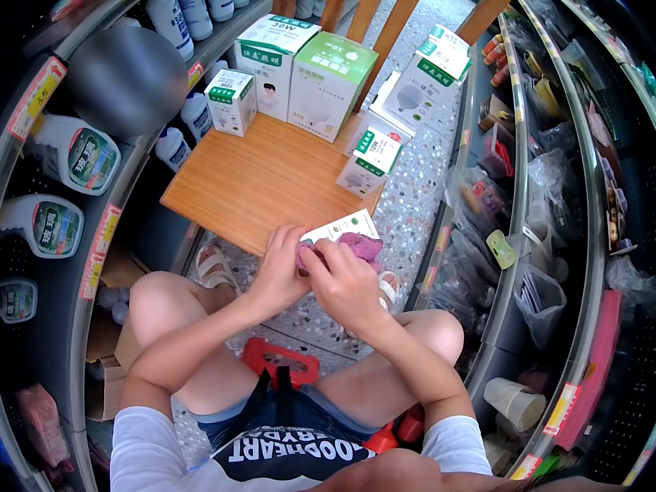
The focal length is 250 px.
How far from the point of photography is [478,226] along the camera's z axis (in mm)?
825

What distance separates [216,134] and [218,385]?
18.55 inches

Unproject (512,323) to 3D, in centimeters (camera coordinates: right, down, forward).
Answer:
(45.1, 18.8, 47.3)

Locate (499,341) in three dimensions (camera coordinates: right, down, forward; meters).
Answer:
(0.405, 0.222, 0.458)

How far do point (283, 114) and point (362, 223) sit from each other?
25.4cm

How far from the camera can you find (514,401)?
340 millimetres

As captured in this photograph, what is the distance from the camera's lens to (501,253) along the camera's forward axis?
21.07 inches

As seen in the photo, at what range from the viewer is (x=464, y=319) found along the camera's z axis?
2.284ft

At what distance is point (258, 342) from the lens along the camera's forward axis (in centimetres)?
73.8

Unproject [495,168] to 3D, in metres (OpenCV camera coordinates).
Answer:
(0.701, -0.326, 0.847)

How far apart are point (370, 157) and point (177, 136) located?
48.2cm

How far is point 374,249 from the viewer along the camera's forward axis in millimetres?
360

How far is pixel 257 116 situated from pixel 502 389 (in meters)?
0.764

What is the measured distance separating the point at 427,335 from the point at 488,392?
0.284 m

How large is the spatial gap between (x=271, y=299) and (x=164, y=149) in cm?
47.0

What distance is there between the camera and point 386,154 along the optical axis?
34.0cm

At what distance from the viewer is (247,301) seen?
0.312m

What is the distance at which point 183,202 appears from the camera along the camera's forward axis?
38.7cm
